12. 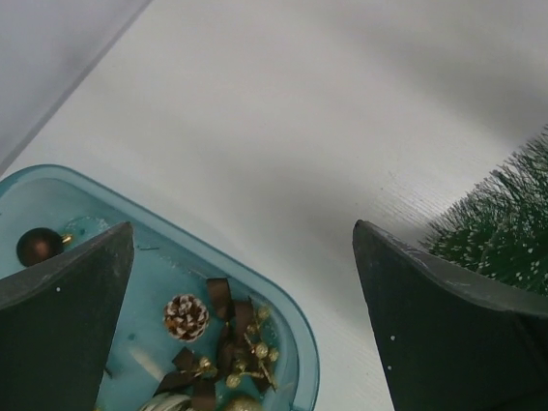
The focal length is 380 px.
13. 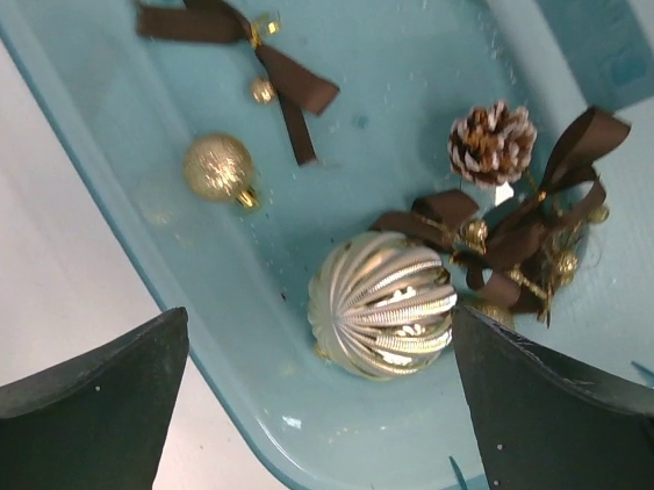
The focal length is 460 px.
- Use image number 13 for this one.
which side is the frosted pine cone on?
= right
